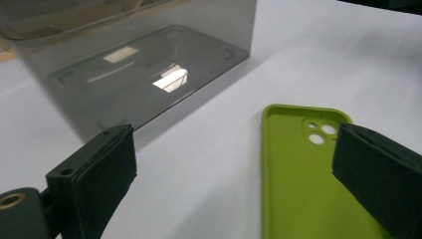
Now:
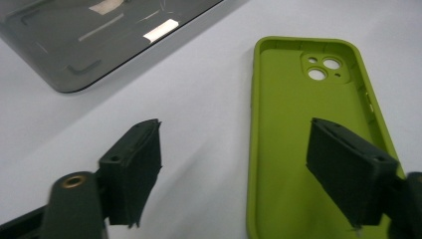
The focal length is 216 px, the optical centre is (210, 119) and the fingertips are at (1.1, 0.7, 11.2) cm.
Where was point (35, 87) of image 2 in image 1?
[66, 141]
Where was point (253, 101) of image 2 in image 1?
[263, 160]
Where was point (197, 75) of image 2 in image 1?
[212, 135]
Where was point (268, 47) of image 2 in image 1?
[273, 112]
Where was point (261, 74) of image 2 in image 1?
[268, 137]
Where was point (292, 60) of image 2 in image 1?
[294, 124]
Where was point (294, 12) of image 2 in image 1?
[293, 80]
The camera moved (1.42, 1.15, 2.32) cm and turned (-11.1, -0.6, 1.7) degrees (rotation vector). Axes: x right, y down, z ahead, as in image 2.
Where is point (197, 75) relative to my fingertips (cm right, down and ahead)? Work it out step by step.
Match in image 1: (212, 135)
Lens distortion: small
Corrected for the turn = (212, 135) rotated by (11.1, 0.6, -1.7) degrees = (214, 93)
Disparity in y = 93 - 75 = 18 px
Pixels from centre = 93 - 119 = -26 px
Depth = (focal length * move down - pixels from centre * move ahead) / disparity = (216 * 1.15 - (-26) * 2.32) / 18 = (248.4 - (-60.32)) / 18 = 308.72 / 18 = 17.2 cm
Right of the camera = (x - centre x) * depth / focal length = (197 - 210) * 17.2 / 216 = -1.0 cm
Down from the camera = (y - centre y) * depth / focal length = (75 - 119) * 17.2 / 216 = -3.5 cm
From the fingertips = (right, down, depth) - fingertips = (-1.0, -3.5, 17.2) - (1.1, 0.7, 11.2) = (-2.1, -4.2, 6.0) cm
Between the fingers? no
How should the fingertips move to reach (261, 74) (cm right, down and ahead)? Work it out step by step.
Match in image 1: (268, 137)
Lens distortion: small
Corrected for the turn = (268, 137) rotated by (11.1, 0.6, -1.7) degrees = (271, 93)
Disparity in y = 93 - 74 = 19 px
Pixels from centre = 93 - 119 = -26 px
Depth = (focal length * move down - pixels from centre * move ahead) / disparity = (216 * 1.15 - (-26) * 2.32) / 19 = (248.4 - (-60.32)) / 19 = 308.72 / 19 = 16.2 cm
Right of the camera = (x - centre x) * depth / focal length = (261 - 210) * 16.2 / 216 = 3.8 cm
Down from the camera = (y - centre y) * depth / focal length = (74 - 119) * 16.2 / 216 = -3.4 cm
From the fingertips = (right, down, depth) - fingertips = (3.8, -3.4, 16.2) - (1.1, 0.7, 11.2) = (2.7, -4.1, 5.0) cm
Between the fingers? no
